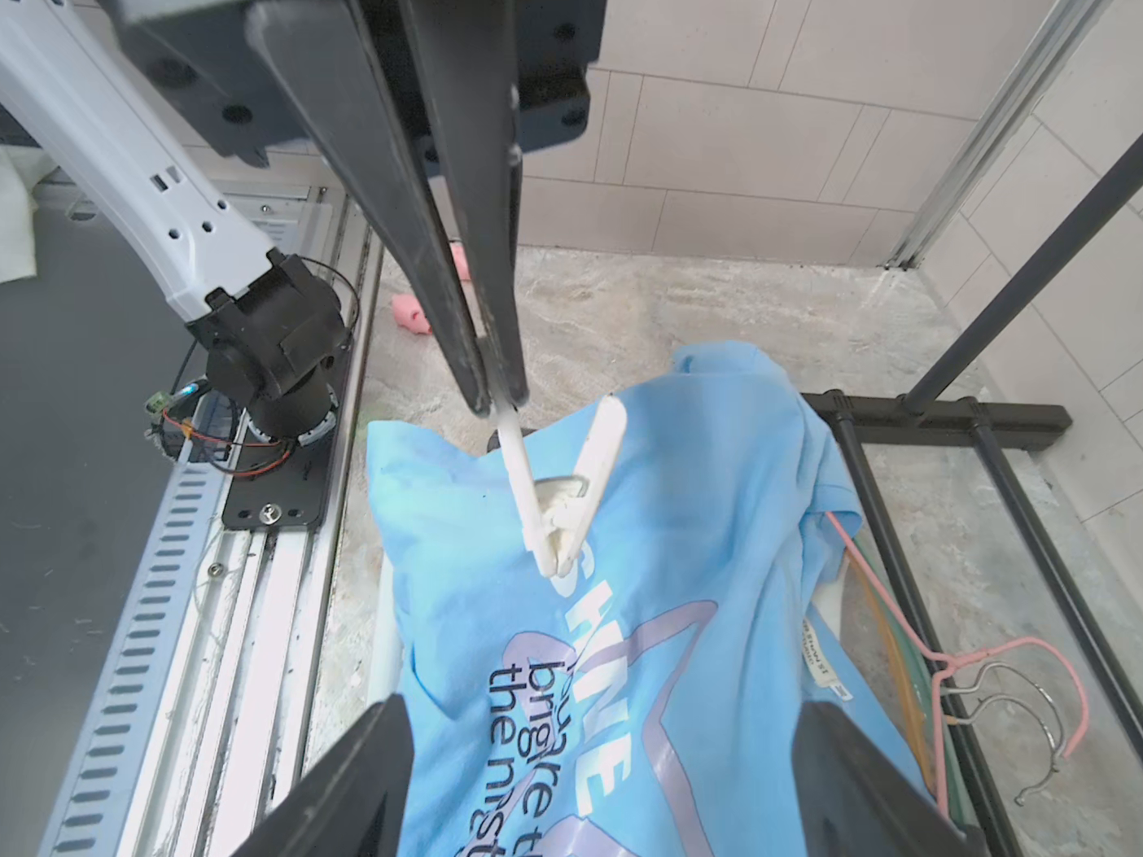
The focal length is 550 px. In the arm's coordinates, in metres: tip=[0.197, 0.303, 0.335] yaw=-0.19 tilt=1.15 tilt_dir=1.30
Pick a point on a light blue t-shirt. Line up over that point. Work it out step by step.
Light blue t-shirt: at (607, 693)
Spot straight below the gripper: (518, 827)
Error right in the picture: about 0.038 m
Error up in the picture: about 0.051 m
Picture right, in the arm's axes = (cos(yaw), sin(yaw)) = (cos(-0.19), sin(-0.19)) = (0.982, -0.189)
Picture up, in the arm's axes = (-sin(yaw), cos(yaw)) = (0.189, 0.982)
Move = error right * picture right + error up * picture up = 0.038 * (0.982, -0.189) + 0.051 * (0.189, 0.982) = (0.047, 0.043) m
Goal = tip + move = (0.197, 0.303) + (0.047, 0.043) = (0.244, 0.346) m
Distance to move = sqrt(0.047^2 + 0.043^2) = 0.064 m
Lined up already (within 0.02 m)? 0.064 >= 0.02, so no
